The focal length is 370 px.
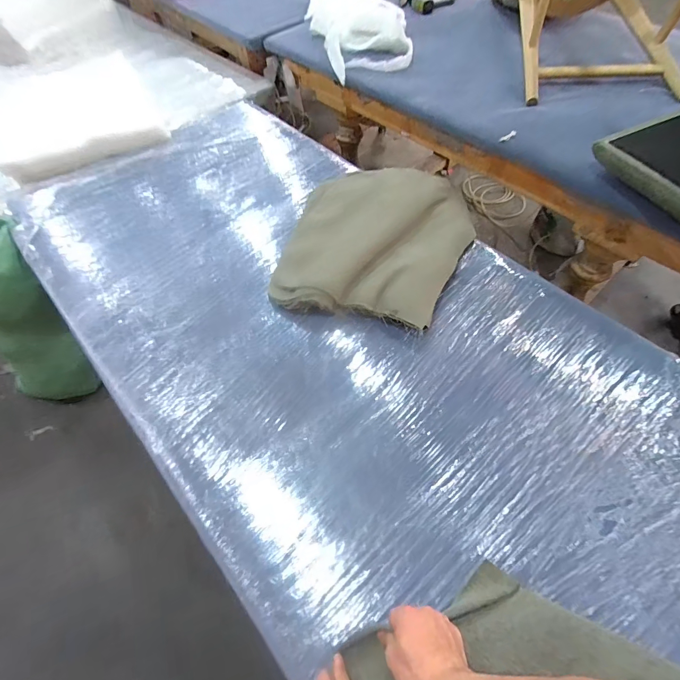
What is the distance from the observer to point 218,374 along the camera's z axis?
783 millimetres

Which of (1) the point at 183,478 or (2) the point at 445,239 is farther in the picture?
(2) the point at 445,239

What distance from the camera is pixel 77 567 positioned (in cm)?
119.1

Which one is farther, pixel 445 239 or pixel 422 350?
pixel 445 239

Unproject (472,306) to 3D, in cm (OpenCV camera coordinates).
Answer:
(30.1, -7.6, 85.0)

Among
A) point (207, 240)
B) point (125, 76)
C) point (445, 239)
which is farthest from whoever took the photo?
point (125, 76)

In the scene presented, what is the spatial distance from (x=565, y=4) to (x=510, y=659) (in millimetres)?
1794

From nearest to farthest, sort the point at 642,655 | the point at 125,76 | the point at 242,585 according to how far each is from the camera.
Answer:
1. the point at 642,655
2. the point at 242,585
3. the point at 125,76

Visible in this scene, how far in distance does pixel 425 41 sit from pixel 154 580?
1.94 meters

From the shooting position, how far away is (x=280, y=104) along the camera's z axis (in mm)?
2514

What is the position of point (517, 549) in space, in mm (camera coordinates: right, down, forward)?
(280, 330, 592)

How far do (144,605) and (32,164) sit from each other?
55.18 inches

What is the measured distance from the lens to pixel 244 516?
2.108 feet

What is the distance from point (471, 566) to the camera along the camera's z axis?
0.58 metres

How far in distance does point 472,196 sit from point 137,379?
188.6 cm

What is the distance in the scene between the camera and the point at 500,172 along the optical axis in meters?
1.04

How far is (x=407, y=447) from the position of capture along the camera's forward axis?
26.72 inches

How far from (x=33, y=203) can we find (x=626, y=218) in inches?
63.08

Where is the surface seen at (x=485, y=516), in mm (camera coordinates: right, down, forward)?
(241, 291, 619)

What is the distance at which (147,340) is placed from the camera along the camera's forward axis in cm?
83.2

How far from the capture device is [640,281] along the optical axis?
1.60 metres

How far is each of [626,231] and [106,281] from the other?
1270mm

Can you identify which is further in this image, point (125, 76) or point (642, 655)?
point (125, 76)
